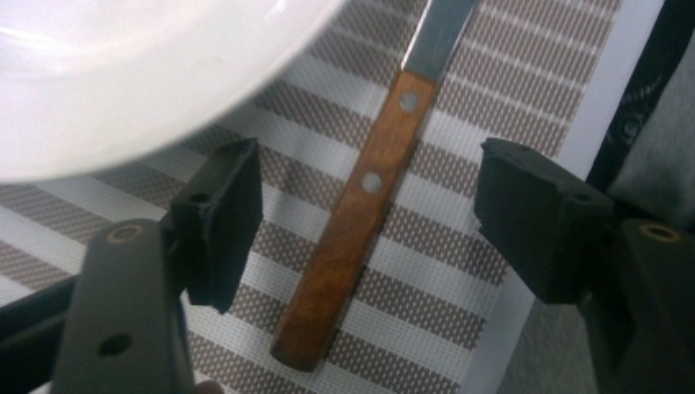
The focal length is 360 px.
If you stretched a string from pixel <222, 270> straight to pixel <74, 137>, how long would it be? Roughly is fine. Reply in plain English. Pixel <74, 137> lies at a distance from pixel <222, 270> of about 2 inches.
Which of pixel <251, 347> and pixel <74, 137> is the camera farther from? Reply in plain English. Given pixel <251, 347> and pixel <74, 137>, the farther one from the lens is pixel <251, 347>.
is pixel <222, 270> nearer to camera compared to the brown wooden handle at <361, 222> yes
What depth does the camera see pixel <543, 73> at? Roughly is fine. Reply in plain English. Pixel <543, 73> is at a depth of 5 inches.
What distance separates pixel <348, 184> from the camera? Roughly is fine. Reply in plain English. From the lens, pixel <348, 184> is about 4 inches away.
